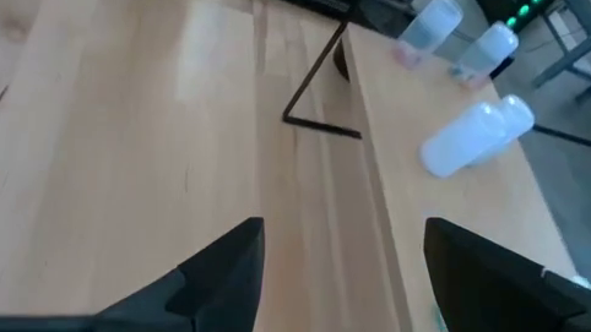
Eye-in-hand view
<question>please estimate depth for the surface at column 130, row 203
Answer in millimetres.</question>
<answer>I'd say 354 mm.</answer>
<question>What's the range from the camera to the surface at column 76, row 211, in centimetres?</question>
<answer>Estimated at 33.0 cm.</answer>
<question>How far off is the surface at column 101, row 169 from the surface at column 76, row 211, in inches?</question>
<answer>Straight line: 1.8 in.</answer>
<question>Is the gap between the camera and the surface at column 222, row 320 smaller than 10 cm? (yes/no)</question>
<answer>yes</answer>
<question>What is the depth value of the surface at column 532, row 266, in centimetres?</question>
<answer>Depth: 7.7 cm.</answer>
